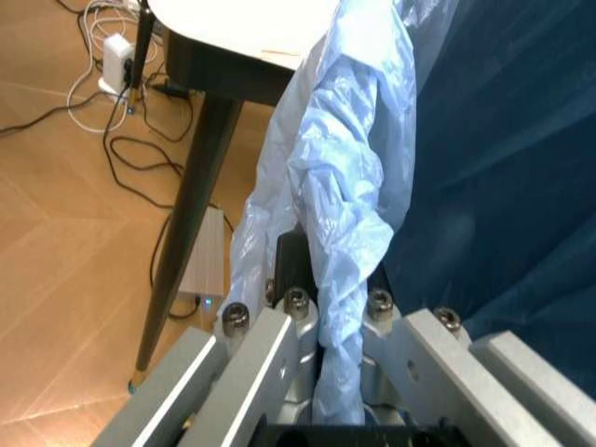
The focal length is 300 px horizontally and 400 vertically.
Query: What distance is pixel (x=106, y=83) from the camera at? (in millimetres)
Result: Around 1092mm
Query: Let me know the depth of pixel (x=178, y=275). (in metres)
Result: Around 0.520m
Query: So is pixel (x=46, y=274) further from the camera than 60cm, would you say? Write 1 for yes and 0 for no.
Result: 1
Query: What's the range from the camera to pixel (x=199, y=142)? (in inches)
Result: Around 15.1in
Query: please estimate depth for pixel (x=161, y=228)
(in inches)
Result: Around 38.5in
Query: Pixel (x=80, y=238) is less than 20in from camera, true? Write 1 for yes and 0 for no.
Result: 0
